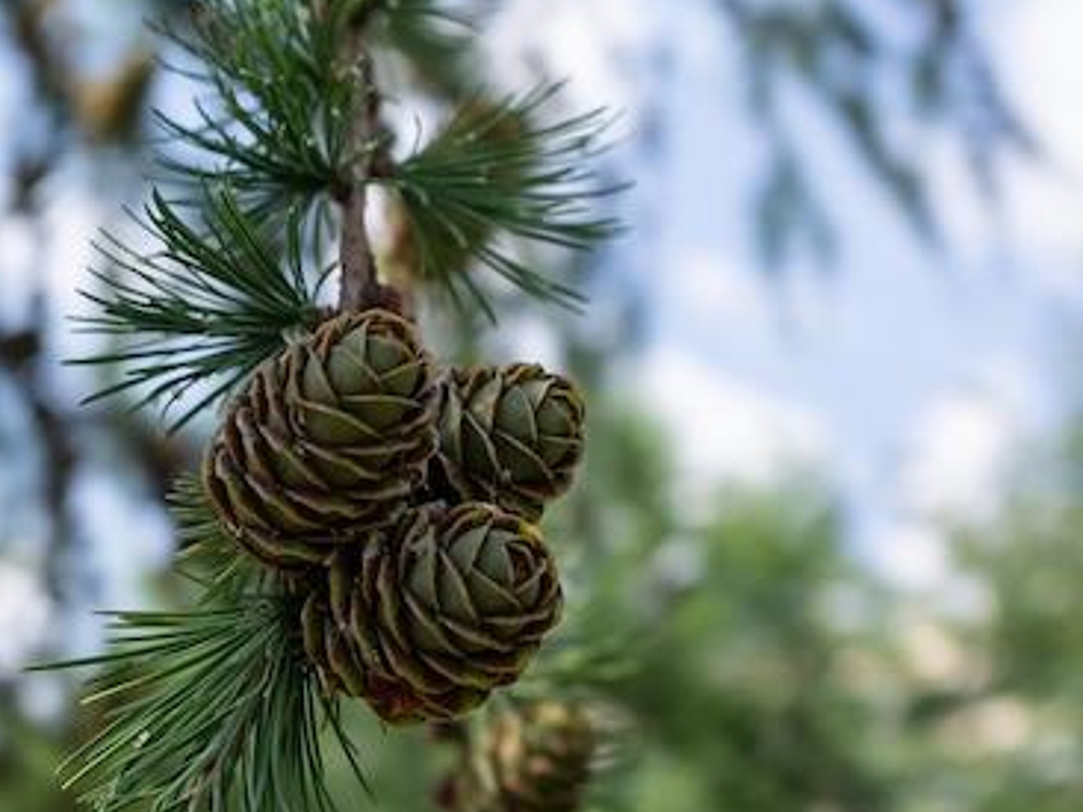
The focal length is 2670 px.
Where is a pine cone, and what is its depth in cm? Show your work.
Position in the image: (323, 441)
Endpoints: (243, 547), (411, 326)
Apparent size = √((411 − 243)² + (547 − 326)²) = 278 px
Actual size ≈ 2.9 cm
Distance from the camera = focal length × actual size / apparent size = 2670 × 2.9 / 278 = 27.9 cm
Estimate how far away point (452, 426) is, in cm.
29.3
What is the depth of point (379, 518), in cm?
28.4
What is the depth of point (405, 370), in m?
0.280
